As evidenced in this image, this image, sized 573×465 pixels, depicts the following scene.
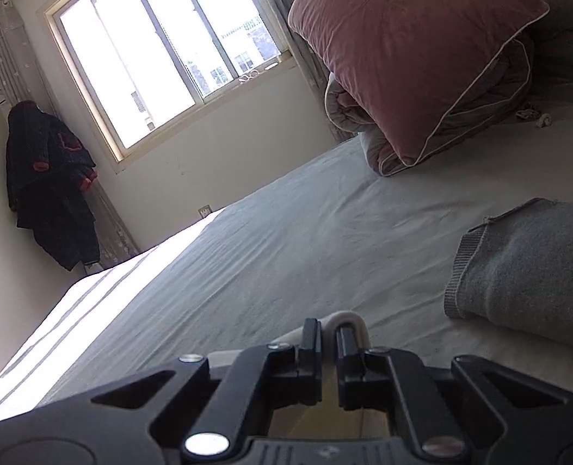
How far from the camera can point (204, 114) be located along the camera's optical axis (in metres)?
2.523

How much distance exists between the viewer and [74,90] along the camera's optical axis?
2476 millimetres

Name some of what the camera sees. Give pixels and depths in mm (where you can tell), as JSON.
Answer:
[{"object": "hanging dark coat", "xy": [49, 185], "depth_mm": 2259}, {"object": "folded grey garment", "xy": [562, 271], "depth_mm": 272}, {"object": "window", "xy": [163, 49]}]

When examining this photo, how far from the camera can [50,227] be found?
2.275m

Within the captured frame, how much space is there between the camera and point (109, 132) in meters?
2.647

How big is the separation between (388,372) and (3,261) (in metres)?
2.648

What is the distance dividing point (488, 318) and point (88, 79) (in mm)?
3001

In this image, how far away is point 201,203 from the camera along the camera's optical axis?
8.867ft

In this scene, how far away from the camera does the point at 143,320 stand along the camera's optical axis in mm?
902

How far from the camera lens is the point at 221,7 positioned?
242.3 cm

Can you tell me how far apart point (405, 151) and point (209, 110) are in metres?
2.006

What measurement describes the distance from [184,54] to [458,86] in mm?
2348

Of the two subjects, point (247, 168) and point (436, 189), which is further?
point (247, 168)

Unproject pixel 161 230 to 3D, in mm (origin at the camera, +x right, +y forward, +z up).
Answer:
(-889, 2783, 15)

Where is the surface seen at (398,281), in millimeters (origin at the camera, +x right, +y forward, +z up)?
(140, 491, -62)

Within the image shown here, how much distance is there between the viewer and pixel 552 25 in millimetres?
644

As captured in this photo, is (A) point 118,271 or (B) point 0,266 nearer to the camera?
(A) point 118,271
